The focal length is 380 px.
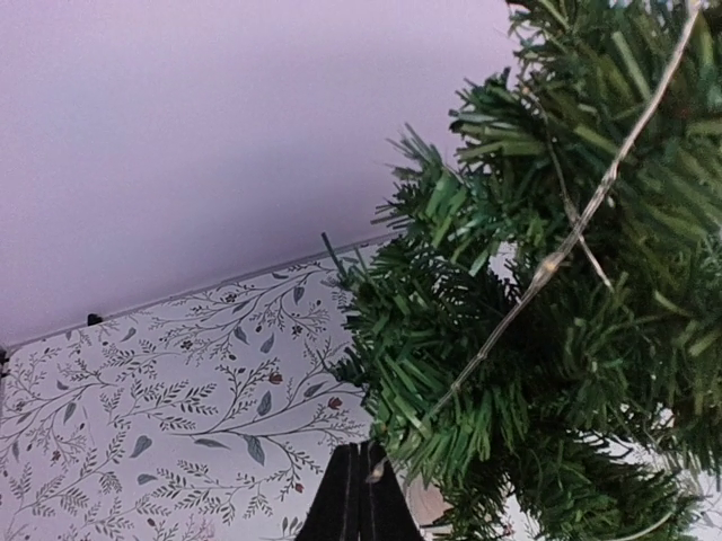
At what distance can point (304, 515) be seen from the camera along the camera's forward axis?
0.30 meters

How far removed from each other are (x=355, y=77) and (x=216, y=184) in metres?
0.22

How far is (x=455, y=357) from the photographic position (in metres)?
0.11

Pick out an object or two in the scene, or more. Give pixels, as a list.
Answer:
- thin wire (531, 287)

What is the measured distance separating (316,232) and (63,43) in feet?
1.40

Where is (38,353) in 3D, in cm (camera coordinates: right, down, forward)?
(-45.5, 12.5, 40.9)

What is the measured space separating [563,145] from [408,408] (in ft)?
0.27

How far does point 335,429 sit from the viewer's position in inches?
14.67

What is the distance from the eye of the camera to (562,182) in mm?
89

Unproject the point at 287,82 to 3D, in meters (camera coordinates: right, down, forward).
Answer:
(-0.083, -0.215, 0.414)

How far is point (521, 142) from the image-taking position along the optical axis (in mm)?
93

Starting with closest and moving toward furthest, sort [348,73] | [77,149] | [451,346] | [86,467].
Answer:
[451,346] → [86,467] → [77,149] → [348,73]

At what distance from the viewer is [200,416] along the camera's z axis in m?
0.37

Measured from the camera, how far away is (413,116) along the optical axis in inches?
20.46

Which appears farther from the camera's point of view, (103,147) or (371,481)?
(103,147)

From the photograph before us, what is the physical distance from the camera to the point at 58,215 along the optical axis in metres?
0.37

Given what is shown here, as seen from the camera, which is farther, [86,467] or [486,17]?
[486,17]

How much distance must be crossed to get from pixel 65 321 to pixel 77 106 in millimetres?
323
